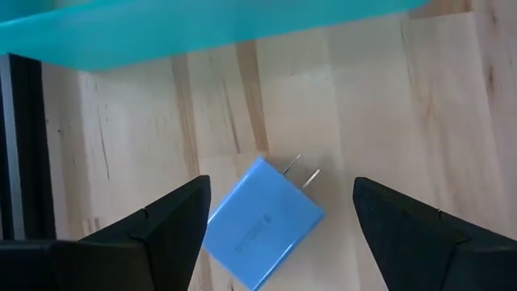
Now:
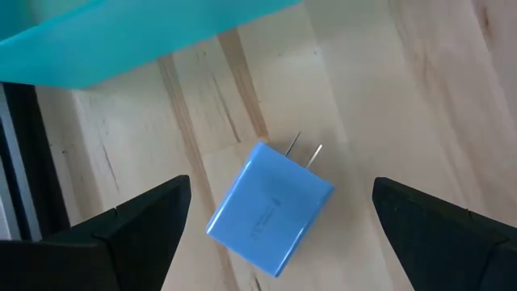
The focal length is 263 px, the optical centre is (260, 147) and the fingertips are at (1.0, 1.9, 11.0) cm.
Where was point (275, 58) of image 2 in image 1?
[286, 76]
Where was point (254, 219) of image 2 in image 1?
[244, 231]
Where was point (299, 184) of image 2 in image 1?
[292, 206]
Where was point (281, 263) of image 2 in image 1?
[263, 278]
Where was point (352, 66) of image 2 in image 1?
[359, 97]
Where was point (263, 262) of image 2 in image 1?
[245, 275]
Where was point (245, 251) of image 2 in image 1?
[229, 262]
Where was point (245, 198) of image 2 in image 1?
[237, 210]
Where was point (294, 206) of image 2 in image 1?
[284, 225]
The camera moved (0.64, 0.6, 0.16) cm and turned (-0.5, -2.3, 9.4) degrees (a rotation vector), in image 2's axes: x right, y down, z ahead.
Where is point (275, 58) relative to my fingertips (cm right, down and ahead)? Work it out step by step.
In image 1: (286, 76)
Lens distortion: small
With the camera's turn undone = (286, 76) rotated by (0.5, 2.3, -9.4) degrees = (284, 69)
Parallax in y = 69 − 58 = 11 px
Pixels from centre = 69 − 147 = -78 px
Depth = (focal length × move down − pixels from centre × move ahead) / parallax = (263 × 0.6 − (-78) × 0.16) / 11 = (157.8 − (-12.48)) / 11 = 170.28 / 11 = 15.5 cm
Right of the camera = (x − centre x) × depth / focal length = (275 − 260) × 15.5 / 263 = 0.9 cm
Down from the camera = (y − centre y) × depth / focal length = (58 − 147) × 15.5 / 263 = -5.2 cm
Offset = (right, down, depth) − fingertips = (0.9, -5.2, 15.5) − (1.0, 1.9, 11.0) = (-0.1, -7.1, 4.5) cm
Is that point where the fingertips would close? no
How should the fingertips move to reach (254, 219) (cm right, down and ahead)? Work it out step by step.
In image 1: (244, 231)
Lens distortion: small
With the camera's turn undone = (244, 231) rotated by (0.5, 2.3, -9.4) degrees = (268, 229)
Parallax in x = 268 − 254 = 14 px
Pixels from centre = 268 − 260 = 8 px
Depth = (focal length × move right − pixels from centre × move ahead) / parallax = (263 × 0.64 − 8 × 0.16) / 14 = (168.32 − 1.28) / 14 = 167.04 / 14 = 11.9 cm
Right of the camera = (x − centre x) × depth / focal length = (254 − 260) × 11.9 / 263 = -0.3 cm
Down from the camera = (y − centre y) × depth / focal length = (219 − 147) × 11.9 / 263 = 3.3 cm
Offset = (right, down, depth) − fingertips = (-0.3, 3.3, 11.9) − (1.0, 1.9, 11.0) = (-1.3, 1.4, 0.9) cm
Is that point where the fingertips would close? maybe
